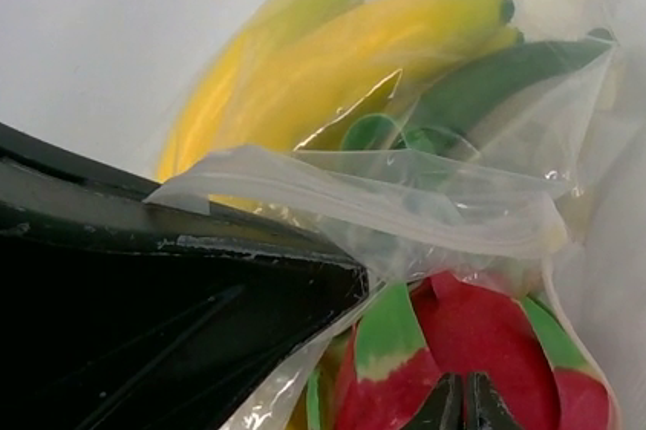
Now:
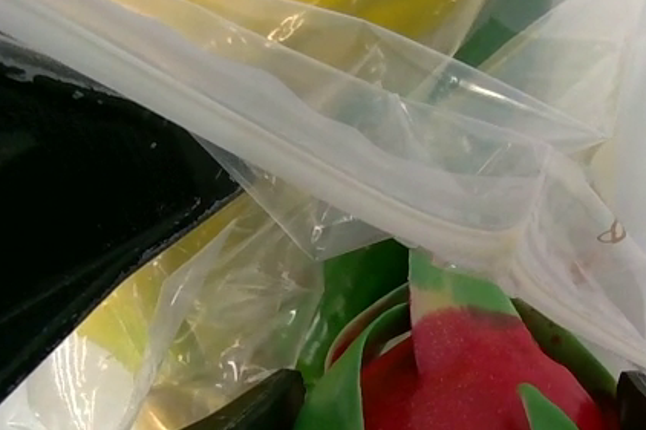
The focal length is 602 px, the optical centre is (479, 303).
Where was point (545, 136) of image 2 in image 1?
hidden
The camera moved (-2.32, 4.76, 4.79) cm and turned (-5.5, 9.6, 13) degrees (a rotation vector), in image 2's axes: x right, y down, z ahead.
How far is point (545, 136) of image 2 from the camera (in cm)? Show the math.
In image 1: hidden, so can't triangulate
Depth: about 19.0 cm
